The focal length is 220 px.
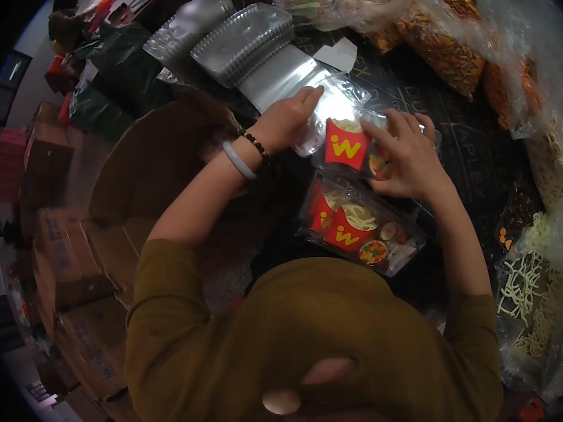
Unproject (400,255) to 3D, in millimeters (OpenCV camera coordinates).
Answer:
(236, 88, 376)

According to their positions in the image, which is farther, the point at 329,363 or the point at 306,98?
the point at 306,98

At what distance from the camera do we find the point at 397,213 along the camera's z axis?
13.78 inches

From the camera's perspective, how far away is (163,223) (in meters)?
0.27

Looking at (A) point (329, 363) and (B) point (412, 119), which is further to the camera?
(B) point (412, 119)

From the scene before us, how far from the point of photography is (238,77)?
1.251 ft

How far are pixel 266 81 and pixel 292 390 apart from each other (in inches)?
19.40

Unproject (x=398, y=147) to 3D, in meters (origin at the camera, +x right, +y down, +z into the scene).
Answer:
(0.157, -0.087, 0.252)

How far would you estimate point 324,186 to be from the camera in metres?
0.41

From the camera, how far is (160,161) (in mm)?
701

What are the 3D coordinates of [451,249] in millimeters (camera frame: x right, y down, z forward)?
(244, 56, 236)

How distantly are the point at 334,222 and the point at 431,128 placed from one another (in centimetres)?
23.0

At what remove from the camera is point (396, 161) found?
262 millimetres

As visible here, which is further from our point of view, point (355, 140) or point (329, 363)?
point (355, 140)

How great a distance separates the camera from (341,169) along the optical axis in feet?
1.23

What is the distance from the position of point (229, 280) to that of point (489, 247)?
3.588ft

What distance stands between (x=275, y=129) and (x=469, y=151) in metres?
0.40

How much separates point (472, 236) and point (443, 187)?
0.297 feet

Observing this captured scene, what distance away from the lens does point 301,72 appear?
0.38 metres

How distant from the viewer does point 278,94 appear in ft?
1.25

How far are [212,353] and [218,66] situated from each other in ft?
1.44
